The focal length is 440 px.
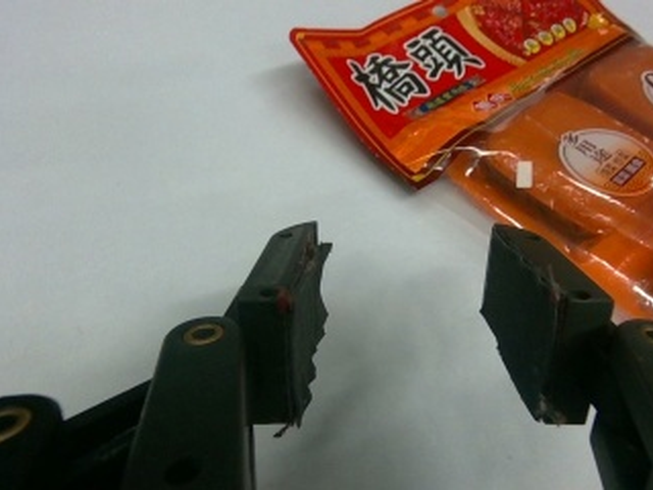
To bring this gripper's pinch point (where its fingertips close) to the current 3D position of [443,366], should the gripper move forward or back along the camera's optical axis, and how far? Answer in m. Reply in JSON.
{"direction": "forward", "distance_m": 0.021}

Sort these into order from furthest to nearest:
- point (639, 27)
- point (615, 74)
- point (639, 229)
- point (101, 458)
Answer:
point (639, 27), point (615, 74), point (639, 229), point (101, 458)

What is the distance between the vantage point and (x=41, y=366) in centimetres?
13.1

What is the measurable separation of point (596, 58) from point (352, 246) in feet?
0.513

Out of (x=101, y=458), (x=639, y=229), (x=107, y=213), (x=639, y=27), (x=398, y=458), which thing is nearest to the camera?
(x=101, y=458)

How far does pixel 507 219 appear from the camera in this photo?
0.159m

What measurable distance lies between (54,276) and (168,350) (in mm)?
99

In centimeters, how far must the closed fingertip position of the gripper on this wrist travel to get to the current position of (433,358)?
3.8

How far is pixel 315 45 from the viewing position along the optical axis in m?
0.187

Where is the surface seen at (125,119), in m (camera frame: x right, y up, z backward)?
(-0.082, 0.051, -0.188)

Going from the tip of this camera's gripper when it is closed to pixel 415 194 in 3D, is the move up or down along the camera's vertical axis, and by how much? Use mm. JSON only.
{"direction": "up", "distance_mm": 27}

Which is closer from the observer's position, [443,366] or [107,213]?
[443,366]

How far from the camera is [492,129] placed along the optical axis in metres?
0.172

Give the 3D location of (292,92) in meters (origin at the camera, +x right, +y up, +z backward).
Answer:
(-0.015, 0.069, -0.202)

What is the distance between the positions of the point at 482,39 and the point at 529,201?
104mm

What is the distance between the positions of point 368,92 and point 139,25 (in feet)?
0.405

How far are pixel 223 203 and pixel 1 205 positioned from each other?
0.075 m

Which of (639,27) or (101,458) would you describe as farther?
(639,27)

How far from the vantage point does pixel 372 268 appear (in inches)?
5.97

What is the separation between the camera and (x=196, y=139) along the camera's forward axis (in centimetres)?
18.3

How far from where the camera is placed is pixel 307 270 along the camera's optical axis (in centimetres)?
8.8

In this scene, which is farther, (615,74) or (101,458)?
(615,74)

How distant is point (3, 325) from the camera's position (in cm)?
13.7

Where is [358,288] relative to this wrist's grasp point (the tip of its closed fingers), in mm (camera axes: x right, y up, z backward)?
(-8, -7, -35)

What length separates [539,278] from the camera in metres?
0.079

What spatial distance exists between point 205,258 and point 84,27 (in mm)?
151

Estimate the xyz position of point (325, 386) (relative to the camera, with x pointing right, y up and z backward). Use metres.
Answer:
(0.000, -0.041, -0.129)
